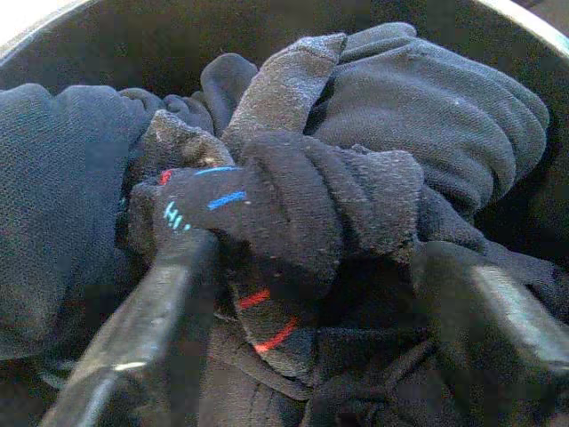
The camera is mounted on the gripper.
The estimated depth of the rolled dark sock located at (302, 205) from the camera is four inches.
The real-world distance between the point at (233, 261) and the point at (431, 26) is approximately six inches.
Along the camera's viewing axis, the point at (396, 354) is four inches out.
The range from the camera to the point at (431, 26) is seven inches.
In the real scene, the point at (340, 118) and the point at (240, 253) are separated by three inches, point to point.
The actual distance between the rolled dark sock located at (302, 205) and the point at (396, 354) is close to two inches.
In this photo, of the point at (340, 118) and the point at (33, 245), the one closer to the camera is the point at (33, 245).
